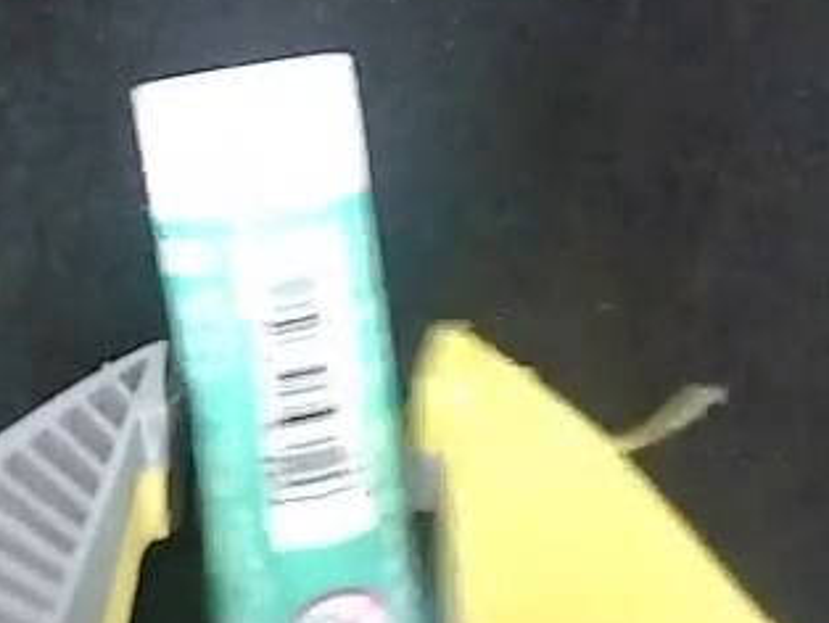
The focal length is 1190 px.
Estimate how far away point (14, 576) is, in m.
0.097
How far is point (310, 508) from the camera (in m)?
0.123
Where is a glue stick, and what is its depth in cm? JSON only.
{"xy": [262, 310], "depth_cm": 12.3}
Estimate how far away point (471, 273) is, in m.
0.171
